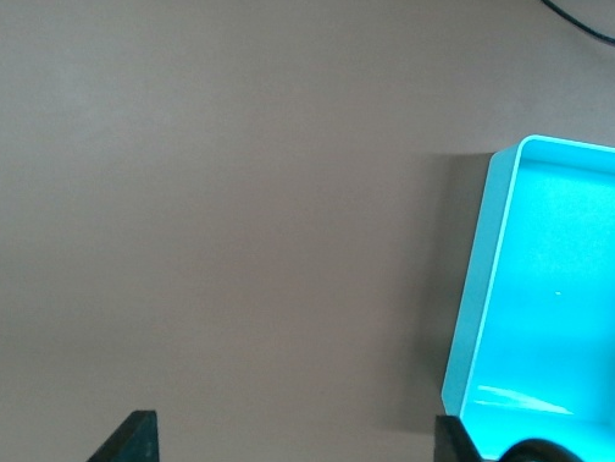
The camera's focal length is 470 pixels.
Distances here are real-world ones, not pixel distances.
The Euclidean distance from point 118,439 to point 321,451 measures 0.495 metres.
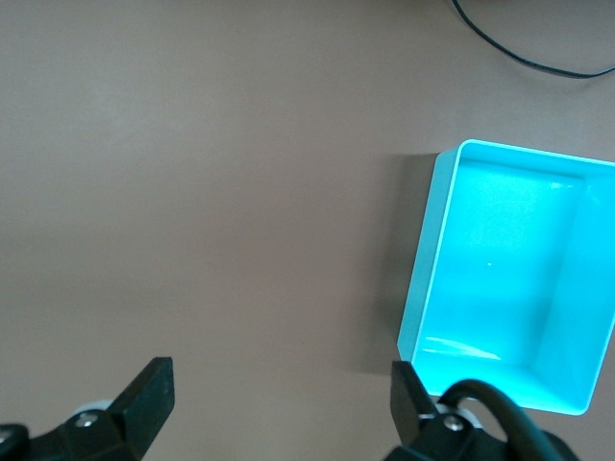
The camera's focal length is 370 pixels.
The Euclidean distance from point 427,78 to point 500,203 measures 0.206 metres.
